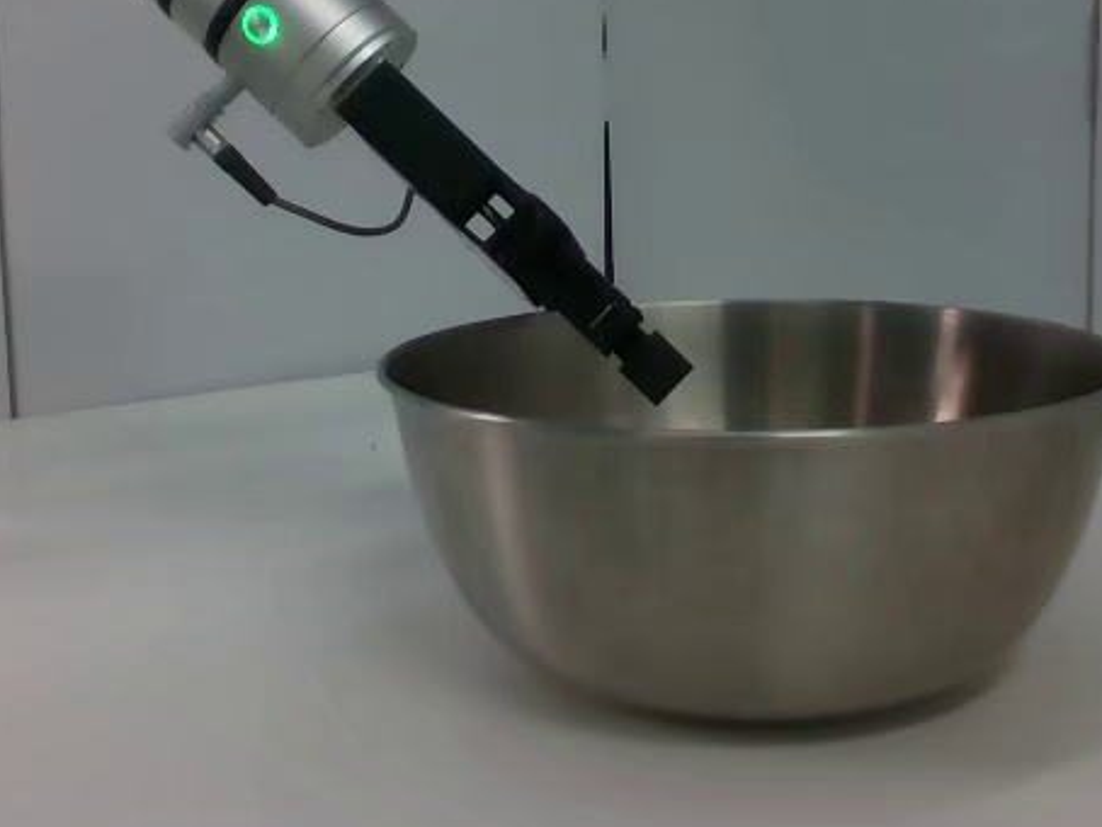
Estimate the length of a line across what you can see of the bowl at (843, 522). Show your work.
Physical span ≈ 17.7 cm
Opposite edges: (423, 510), (1088, 510)
Apparent span = 1088 - 423 = 665 px
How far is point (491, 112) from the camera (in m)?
0.947
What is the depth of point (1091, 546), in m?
0.546
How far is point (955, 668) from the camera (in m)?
0.380
